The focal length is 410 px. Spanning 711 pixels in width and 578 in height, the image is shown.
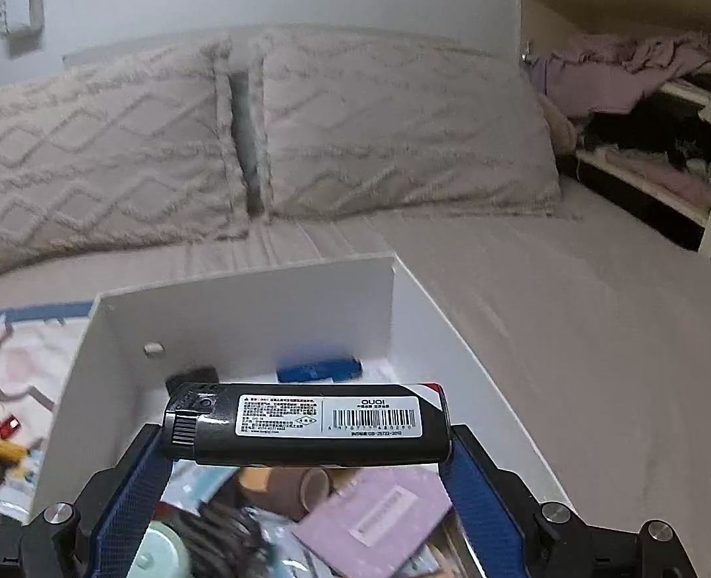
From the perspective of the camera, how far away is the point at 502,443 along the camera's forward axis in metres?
0.211

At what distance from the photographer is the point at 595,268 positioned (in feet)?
2.043

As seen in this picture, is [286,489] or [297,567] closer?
[297,567]

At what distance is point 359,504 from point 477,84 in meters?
0.849

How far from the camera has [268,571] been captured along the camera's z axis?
203 mm

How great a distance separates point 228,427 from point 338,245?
0.565m

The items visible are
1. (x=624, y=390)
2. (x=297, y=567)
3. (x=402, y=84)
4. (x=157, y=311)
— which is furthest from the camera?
(x=402, y=84)

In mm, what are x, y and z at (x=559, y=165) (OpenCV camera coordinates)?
(628, -380, 1094)

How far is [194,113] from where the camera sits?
24.95 inches

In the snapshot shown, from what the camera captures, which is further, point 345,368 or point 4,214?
point 4,214

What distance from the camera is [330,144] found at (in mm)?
691

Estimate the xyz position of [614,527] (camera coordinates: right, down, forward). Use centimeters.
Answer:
(22.2, 18.6, 24.3)

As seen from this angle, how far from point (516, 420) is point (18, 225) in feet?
2.615

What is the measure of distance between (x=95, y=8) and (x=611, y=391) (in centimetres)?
136.4

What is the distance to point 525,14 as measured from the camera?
104.9cm

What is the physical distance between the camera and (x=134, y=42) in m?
0.844

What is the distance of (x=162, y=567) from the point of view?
6.13 inches

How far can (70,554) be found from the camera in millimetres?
52

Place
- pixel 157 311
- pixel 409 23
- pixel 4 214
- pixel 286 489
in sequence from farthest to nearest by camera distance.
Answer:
pixel 409 23
pixel 4 214
pixel 157 311
pixel 286 489

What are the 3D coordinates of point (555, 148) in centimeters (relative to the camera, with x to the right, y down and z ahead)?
(55.6, -38.9, 97.9)

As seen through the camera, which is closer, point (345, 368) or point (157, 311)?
point (157, 311)

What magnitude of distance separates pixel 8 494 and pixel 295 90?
714 millimetres

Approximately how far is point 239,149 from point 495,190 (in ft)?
1.689
